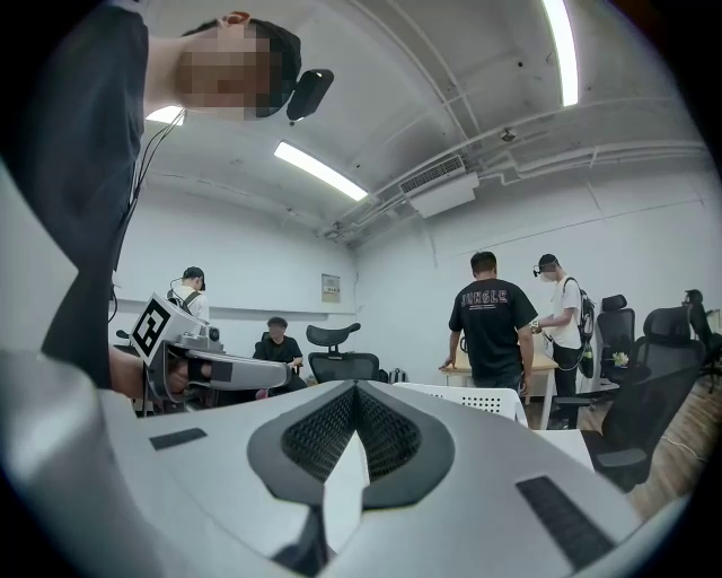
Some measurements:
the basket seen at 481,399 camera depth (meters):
0.36
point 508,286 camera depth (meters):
0.84
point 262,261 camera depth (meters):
2.50
